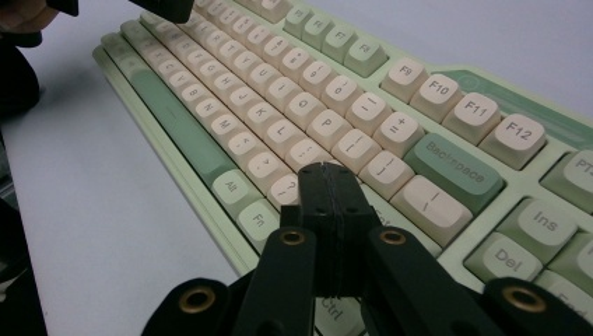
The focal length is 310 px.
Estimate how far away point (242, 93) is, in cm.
17.7
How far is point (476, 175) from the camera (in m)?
0.119
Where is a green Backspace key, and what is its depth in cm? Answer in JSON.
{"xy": [452, 167], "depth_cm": 12.3}
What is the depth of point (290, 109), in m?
0.163
